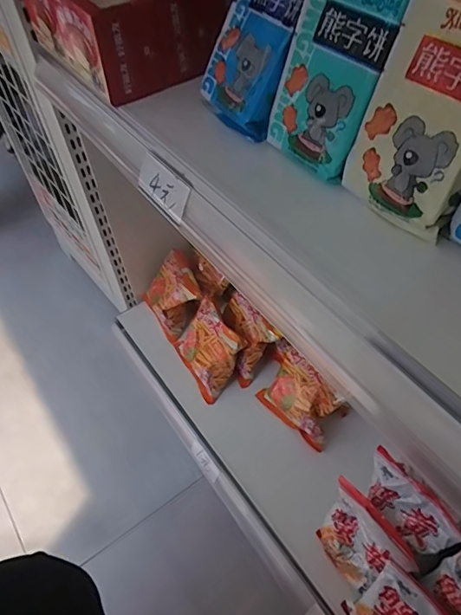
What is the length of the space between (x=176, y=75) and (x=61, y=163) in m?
0.38

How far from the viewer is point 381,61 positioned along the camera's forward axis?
0.33 meters

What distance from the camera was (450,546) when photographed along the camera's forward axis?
1.901 feet

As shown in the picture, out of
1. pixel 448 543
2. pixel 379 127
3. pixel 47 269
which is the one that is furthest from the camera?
pixel 47 269

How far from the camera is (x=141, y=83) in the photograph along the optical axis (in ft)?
1.65

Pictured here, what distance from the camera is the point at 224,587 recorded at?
896 millimetres

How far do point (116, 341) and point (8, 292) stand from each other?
40.1cm

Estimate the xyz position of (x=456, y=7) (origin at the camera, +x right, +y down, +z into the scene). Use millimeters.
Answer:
(133, -177, 287)

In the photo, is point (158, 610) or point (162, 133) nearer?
point (162, 133)

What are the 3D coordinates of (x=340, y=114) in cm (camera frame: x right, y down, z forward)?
(8.3, -14.5, 36.4)

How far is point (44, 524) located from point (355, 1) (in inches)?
35.69

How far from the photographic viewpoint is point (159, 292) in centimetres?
92.9

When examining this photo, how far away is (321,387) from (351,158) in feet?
1.45

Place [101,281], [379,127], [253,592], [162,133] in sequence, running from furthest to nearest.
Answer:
1. [101,281]
2. [253,592]
3. [162,133]
4. [379,127]

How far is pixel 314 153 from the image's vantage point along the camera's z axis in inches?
15.36

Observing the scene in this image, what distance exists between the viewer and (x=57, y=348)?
1102 mm

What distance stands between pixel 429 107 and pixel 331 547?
1.846ft

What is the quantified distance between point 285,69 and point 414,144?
0.14m

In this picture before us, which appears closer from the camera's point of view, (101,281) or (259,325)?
(259,325)

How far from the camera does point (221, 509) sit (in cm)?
89.6

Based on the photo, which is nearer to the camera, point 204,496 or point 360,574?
point 360,574

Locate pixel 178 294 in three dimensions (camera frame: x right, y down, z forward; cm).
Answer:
(-9.4, -2.3, 87.6)

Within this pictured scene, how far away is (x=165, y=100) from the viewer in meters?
0.51
